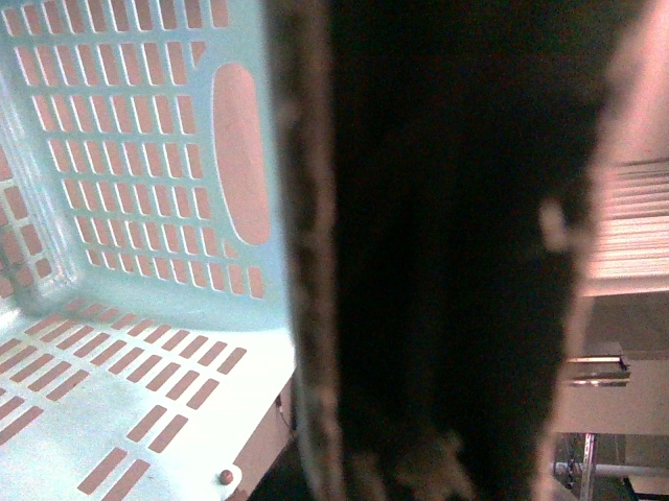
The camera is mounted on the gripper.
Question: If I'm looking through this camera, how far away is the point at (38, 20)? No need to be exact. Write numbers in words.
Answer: nine inches

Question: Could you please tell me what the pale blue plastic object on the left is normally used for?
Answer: It is normally used for holding and carrying things such as laundry.

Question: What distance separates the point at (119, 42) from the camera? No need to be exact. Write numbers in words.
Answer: nine inches

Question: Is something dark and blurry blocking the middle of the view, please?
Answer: Yes, a large dark, blurry shape blocks the middle of the view.

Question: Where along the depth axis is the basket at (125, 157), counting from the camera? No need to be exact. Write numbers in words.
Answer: ten inches

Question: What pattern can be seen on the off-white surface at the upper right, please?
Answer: Parallel ridges or slats

